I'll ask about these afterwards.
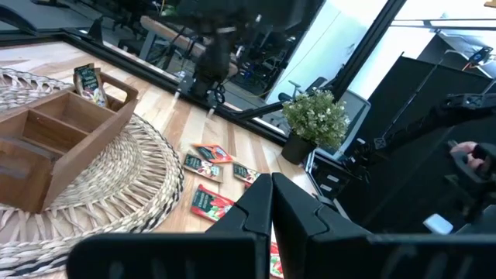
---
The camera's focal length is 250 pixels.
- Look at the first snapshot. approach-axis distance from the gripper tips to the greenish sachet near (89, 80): 0.281m
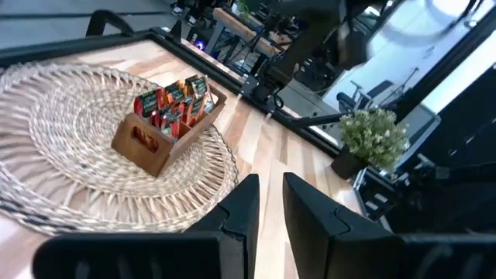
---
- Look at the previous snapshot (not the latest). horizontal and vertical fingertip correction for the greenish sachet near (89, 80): 0.248m to the left, then 0.014m up
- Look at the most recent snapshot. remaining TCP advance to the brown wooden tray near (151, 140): 0.213m
